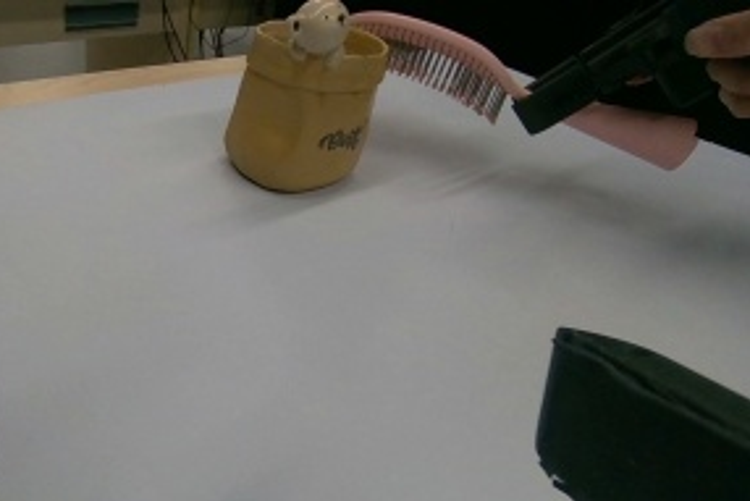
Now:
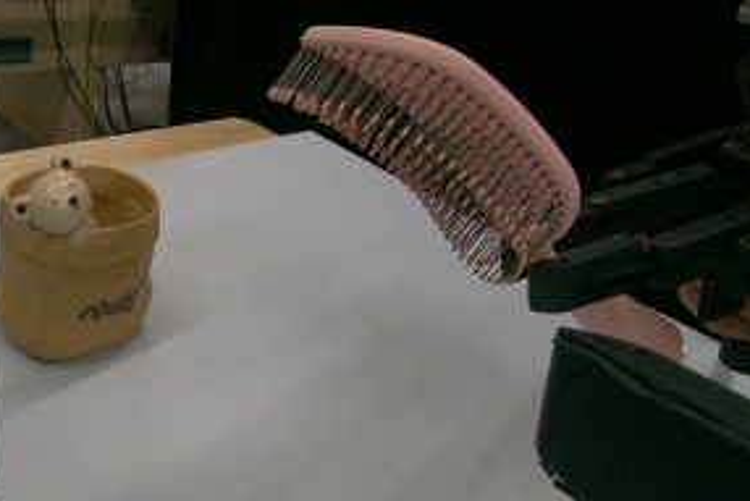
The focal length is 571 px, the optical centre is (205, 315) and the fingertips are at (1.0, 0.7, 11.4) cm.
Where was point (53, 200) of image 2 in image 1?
[325, 16]
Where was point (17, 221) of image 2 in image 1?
[277, 48]
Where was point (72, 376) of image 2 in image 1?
[301, 204]
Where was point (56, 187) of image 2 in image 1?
[326, 6]
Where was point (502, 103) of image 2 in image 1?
out of view
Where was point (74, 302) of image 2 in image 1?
[318, 128]
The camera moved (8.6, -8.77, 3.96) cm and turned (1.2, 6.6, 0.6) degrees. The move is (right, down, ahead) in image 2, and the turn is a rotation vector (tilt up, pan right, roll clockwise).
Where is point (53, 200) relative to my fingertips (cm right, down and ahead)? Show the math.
Match in image 1: (325, 16)
Lens distortion: small
With the camera's turn undone = (325, 16) rotated by (-1.2, -6.6, -0.6) degrees = (254, 35)
Shift in x = 254 - 53 = 201 px
Pixels from centre = 254 - 205 = 49 px
Depth = (focal length × move right - pixels from centre × move ahead) / shift = (571 × 8.6 - 49 × 3.96) / 201 = (4910.6 - 194.04) / 201 = 4716.56 / 201 = 23.5 cm
Right of the camera = (x - centre x) × depth / focal length = (53 - 205) × 23.5 / 571 = -6.3 cm
Down from the camera = (y - centre y) × depth / focal length = (200 - 315) × 23.5 / 571 = -4.7 cm
From the fingertips = (right, down, depth) - fingertips = (-6.3, -4.7, 23.5) - (1.0, 0.7, 11.4) = (-7.3, -5.4, 12.1) cm
Is that point where the fingertips would close? no
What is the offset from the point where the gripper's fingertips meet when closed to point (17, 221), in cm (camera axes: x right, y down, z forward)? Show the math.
Match in image 1: (277, 48)
Lens distortion: small
With the camera's turn undone = (277, 48) rotated by (-1.2, -6.6, -0.6) degrees = (208, 64)
Shift in x = 208 - 17 = 191 px
Pixels from centre = 208 - 205 = 3 px
Depth = (focal length × move right - pixels from centre × move ahead) / shift = (571 × 8.6 - 3 × 3.96) / 191 = (4910.6 - 11.88) / 191 = 4898.72 / 191 = 25.6 cm
Right of the camera = (x - centre x) × depth / focal length = (17 - 205) × 25.6 / 571 = -8.4 cm
Down from the camera = (y - centre y) × depth / focal length = (221 - 315) × 25.6 / 571 = -4.2 cm
From the fingertips = (right, down, depth) - fingertips = (-8.4, -4.2, 25.6) - (1.0, 0.7, 11.4) = (-9.4, -4.9, 14.2) cm
Is that point where the fingertips would close? no
